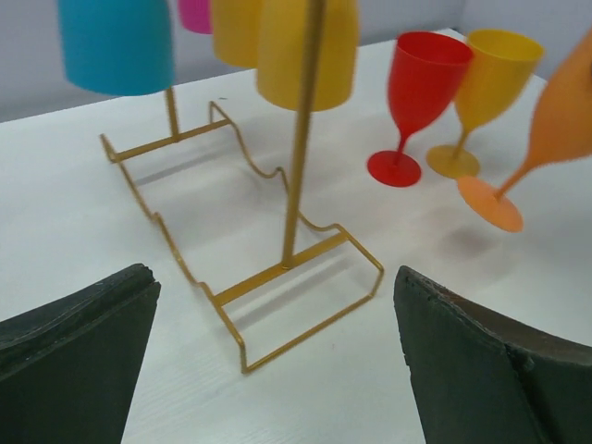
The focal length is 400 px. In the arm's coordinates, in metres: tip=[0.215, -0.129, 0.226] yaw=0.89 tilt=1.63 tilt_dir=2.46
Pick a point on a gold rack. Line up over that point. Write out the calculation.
Gold rack: pixel (295, 259)
Spot straight below the gripper: (264, 440)
Error right in the image ~ 0.022 m
Error up in the image ~ 0.143 m
Image right, in the arm's axes = (cos(yaw), sin(yaw)) = (cos(0.89), sin(0.89)) = (0.629, 0.777)
Image up, in the arm's axes = (-sin(yaw), cos(yaw)) = (-0.777, 0.629)
Move = error right * image right + error up * image up = 0.022 * (0.629, 0.777) + 0.143 * (-0.777, 0.629) = (-0.097, 0.107) m
New position = tip + move = (0.215, -0.129) + (-0.097, 0.107) = (0.118, -0.022) m
Distance to move = sqrt((-0.097)**2 + 0.107**2) = 0.144 m
Lined up before the move (within 0.02 m)? 0.144 >= 0.02, so no
